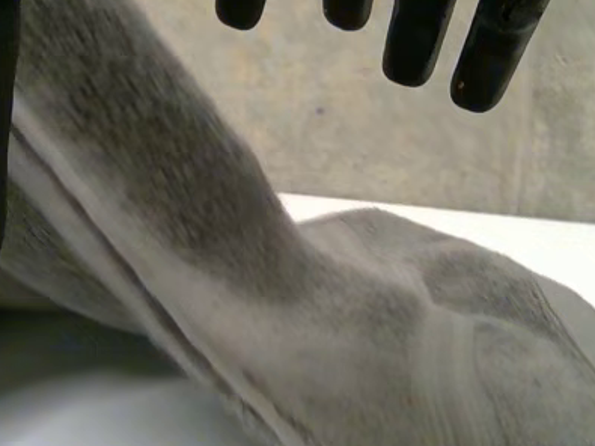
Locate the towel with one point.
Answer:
(362, 360)

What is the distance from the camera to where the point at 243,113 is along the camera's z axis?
0.730 metres

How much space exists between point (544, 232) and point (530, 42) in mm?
173

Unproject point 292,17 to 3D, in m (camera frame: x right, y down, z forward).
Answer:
(-0.006, -0.231, 0.667)

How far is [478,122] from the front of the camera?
23.64 inches

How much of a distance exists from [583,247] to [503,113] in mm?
155

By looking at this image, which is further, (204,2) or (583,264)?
(204,2)

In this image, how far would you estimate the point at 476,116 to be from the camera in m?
0.600

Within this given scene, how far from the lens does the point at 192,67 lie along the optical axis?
2.462 ft

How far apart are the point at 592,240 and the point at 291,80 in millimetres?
351

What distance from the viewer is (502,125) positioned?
59.1 centimetres

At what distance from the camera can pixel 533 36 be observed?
0.558 m

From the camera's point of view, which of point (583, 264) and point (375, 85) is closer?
point (583, 264)

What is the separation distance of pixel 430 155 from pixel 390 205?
6.7 cm

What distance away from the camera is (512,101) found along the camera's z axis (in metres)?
0.581

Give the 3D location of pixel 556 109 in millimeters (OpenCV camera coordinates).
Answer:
(235, -104, 564)

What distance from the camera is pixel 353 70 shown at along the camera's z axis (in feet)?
2.125
